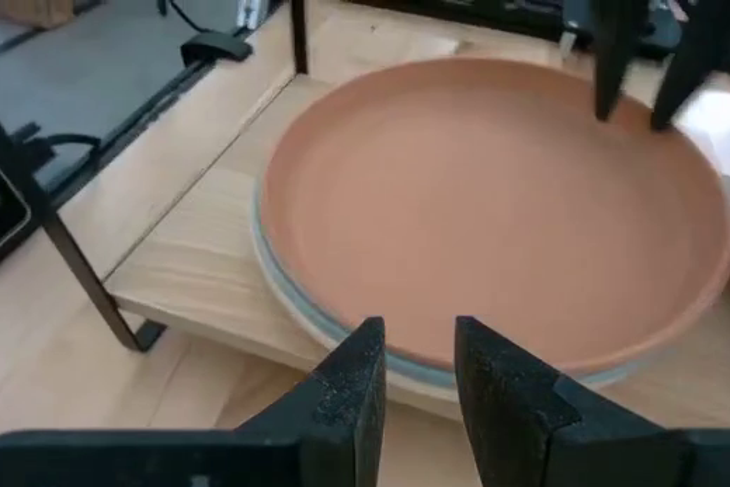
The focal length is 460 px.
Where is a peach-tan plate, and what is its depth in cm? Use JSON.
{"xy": [499, 211], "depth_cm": 20.6}
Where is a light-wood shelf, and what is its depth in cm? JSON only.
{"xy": [202, 267], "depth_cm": 19.8}
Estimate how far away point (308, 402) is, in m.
0.066
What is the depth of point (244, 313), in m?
0.184
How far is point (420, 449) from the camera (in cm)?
19.7
